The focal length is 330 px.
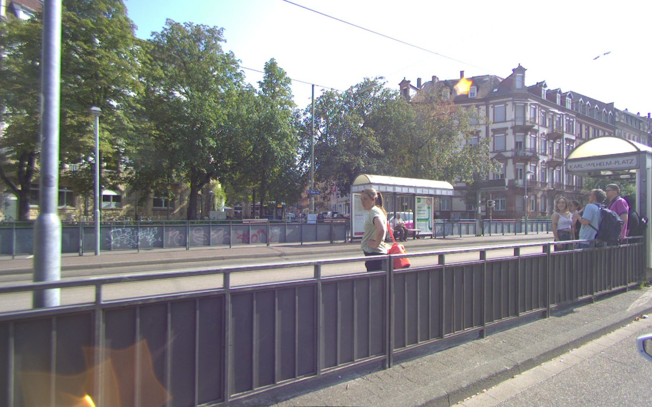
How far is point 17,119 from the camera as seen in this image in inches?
818

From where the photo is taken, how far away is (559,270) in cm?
484

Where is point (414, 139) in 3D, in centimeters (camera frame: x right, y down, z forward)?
(679, -508, 2658)

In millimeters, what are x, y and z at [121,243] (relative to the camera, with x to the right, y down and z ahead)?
(-6277, 1092, 10134)

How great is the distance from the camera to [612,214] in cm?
539

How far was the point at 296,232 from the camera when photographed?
13363mm

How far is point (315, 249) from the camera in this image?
11584mm

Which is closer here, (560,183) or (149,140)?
(149,140)

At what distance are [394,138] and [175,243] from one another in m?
19.9

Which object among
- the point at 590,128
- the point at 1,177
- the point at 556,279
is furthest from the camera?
the point at 590,128

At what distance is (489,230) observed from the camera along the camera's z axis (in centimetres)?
2053

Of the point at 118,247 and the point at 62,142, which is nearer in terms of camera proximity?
the point at 118,247

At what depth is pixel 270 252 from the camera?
1071 cm

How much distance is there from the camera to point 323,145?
81.9 ft

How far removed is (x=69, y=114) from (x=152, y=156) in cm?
552

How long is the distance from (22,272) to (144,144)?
11.9 m

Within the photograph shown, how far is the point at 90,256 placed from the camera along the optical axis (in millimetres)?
8922

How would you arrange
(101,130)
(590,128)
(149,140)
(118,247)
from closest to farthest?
(118,247)
(101,130)
(149,140)
(590,128)

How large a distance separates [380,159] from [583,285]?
1991 centimetres

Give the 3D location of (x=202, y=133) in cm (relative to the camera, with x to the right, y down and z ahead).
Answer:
(-720, -396, 1911)

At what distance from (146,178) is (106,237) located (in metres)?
13.5

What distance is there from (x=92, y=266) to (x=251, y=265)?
149 inches
